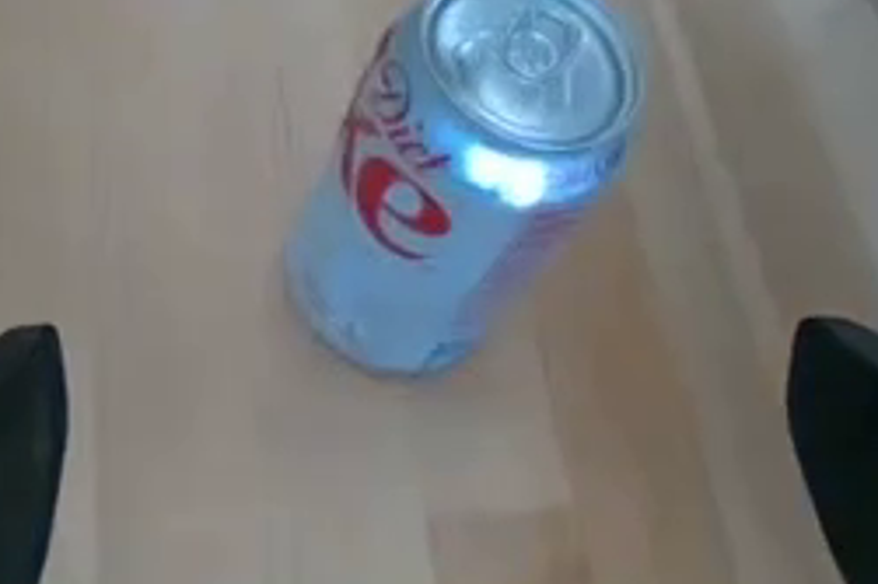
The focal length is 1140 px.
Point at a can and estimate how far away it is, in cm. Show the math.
Location: (494, 106)
Edges: (357, 83), (554, 245)
Apparent span = √((554 − 357)² + (245 − 83)²) = 255 px
True span ≈ 6.1 cm
Depth = focal length × true span ÷ apparent span = 1140 × 6.1 ÷ 255 = 27.3 cm
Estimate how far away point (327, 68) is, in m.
0.406
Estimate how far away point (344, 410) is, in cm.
33.8
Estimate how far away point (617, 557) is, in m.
0.334
